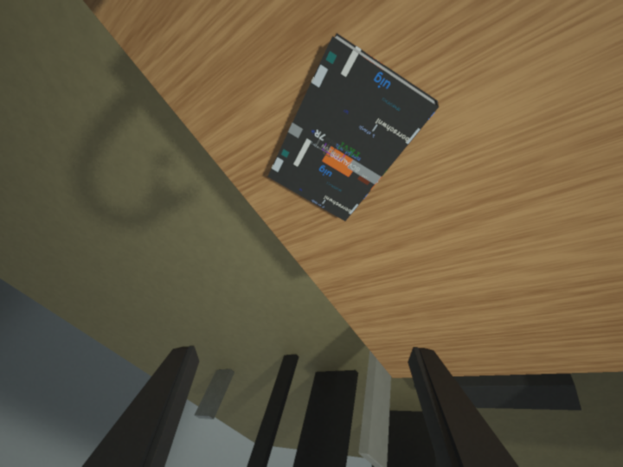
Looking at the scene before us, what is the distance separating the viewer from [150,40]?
1.102ft

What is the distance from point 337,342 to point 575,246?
216.6cm

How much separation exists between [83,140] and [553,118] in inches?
81.58

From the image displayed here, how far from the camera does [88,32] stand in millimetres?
1245

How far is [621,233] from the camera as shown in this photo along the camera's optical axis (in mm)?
344

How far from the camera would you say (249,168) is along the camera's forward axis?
0.41m

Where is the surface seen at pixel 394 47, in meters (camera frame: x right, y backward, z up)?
(0.080, -0.283, 0.180)

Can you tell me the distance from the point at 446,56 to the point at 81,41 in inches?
64.92

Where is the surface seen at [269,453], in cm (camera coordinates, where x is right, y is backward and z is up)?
(-30.3, -212.1, -159.0)

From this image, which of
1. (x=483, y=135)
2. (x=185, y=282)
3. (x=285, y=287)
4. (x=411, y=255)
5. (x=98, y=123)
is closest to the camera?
(x=483, y=135)

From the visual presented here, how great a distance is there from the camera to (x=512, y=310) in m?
0.47

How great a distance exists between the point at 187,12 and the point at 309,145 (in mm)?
185

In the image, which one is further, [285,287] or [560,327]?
[285,287]

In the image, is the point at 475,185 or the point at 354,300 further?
the point at 354,300

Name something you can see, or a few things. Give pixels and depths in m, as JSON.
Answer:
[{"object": "book", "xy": [349, 129], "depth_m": 0.322}]

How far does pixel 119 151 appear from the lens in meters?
1.63

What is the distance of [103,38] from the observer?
1246mm

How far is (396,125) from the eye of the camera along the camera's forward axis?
0.31 metres
